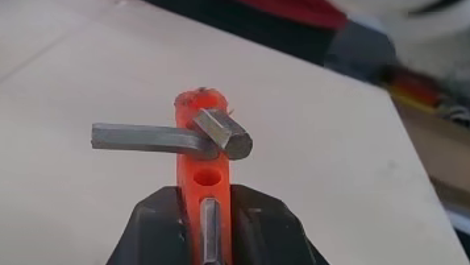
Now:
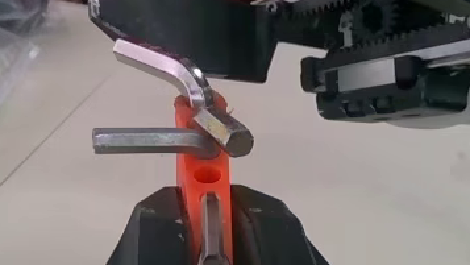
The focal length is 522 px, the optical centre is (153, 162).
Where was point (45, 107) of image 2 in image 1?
out of view
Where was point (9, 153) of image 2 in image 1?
out of view
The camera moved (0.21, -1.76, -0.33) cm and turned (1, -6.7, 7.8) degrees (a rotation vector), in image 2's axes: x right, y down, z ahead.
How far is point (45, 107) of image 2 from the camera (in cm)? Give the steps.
In image 1: out of view, so can't triangulate
Depth ~ 46.0 cm
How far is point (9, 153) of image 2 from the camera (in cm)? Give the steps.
In image 1: out of view, so can't triangulate
Depth ~ 38.6 cm
